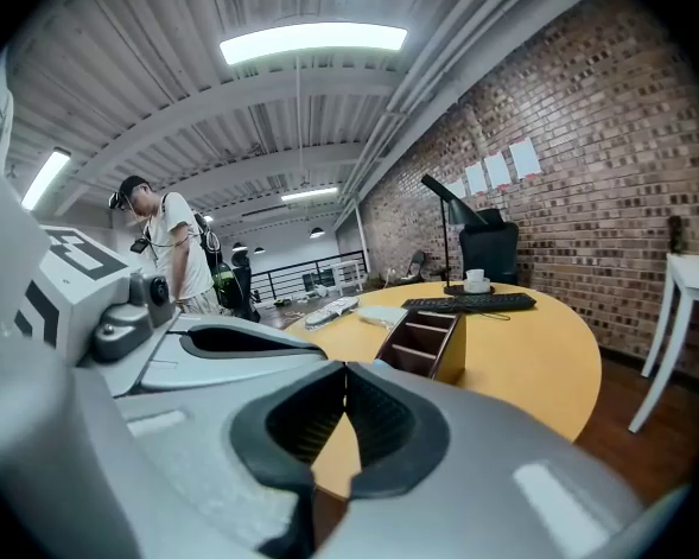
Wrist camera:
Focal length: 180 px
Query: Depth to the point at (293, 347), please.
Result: 0.11m
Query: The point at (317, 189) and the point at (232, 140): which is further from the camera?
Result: the point at (317, 189)
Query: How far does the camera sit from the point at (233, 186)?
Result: 3.18m
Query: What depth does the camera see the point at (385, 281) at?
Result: 4.42m
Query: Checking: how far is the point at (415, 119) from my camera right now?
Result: 1.86m
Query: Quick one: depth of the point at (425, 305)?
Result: 0.60m
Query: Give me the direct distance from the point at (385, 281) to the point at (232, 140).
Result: 4.19m
